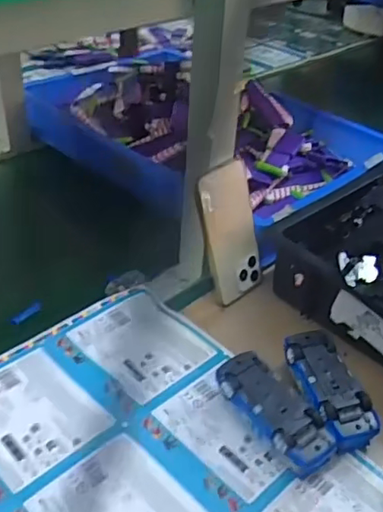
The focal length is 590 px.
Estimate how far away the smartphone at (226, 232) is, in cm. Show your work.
Edges: (219, 166), (239, 298)
Actual size parallel to the image plane ≈ 15.7 cm
Apparent size = √((239 - 219)² + (298 - 166)²) = 134 px
Distance = focal length · actual size / apparent size = 590 · 15.7 / 134 = 69.1 cm
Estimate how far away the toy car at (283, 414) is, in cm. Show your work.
Edges: (226, 360), (326, 463)
Actual size parallel to the image plane ≈ 13.7 cm
Apparent size = √((326 - 226)² + (463 - 360)²) = 144 px
Distance = focal length · actual size / apparent size = 590 · 13.7 / 144 = 56.1 cm
